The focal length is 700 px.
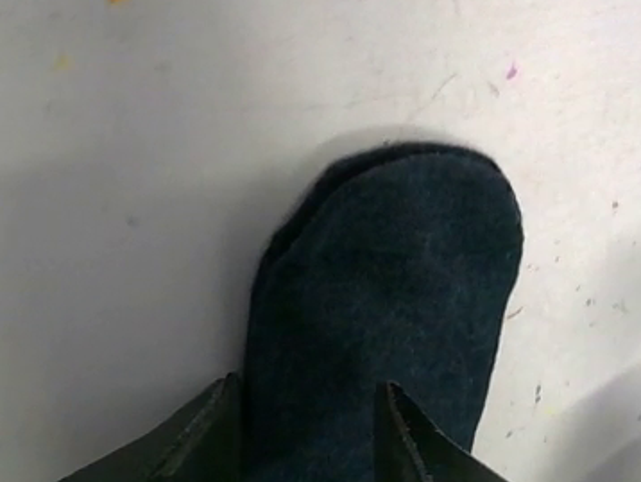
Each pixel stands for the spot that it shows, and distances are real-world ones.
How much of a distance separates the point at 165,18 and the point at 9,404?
72mm

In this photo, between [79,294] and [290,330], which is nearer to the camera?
[79,294]

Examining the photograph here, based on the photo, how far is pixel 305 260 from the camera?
0.147 metres

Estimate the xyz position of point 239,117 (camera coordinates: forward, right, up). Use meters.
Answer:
(0.134, -0.015, 0.023)

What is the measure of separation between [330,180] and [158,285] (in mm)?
43

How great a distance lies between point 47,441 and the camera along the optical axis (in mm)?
129

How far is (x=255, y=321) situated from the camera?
0.147 meters

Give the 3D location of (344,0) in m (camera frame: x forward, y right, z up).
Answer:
(0.140, 0.005, 0.046)

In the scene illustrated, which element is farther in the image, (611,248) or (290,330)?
(611,248)

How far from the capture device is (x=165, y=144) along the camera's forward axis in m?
0.127

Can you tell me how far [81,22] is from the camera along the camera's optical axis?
114mm

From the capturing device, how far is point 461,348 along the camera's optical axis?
178 mm

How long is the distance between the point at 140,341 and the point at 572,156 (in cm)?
12.8

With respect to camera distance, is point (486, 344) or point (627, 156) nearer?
point (486, 344)

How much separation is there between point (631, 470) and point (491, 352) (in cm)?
13.6

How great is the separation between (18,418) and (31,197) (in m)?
0.041

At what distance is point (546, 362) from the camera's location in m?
0.218

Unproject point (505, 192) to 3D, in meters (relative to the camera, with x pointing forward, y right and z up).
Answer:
(0.175, 0.046, 0.012)

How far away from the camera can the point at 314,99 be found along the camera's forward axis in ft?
0.468

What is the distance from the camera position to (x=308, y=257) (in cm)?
14.7

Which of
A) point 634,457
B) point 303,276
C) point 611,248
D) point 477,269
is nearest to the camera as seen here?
point 303,276

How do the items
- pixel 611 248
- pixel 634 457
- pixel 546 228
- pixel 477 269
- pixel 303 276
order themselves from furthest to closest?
pixel 634 457 > pixel 611 248 > pixel 546 228 > pixel 477 269 > pixel 303 276

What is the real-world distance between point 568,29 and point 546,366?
10.1 cm
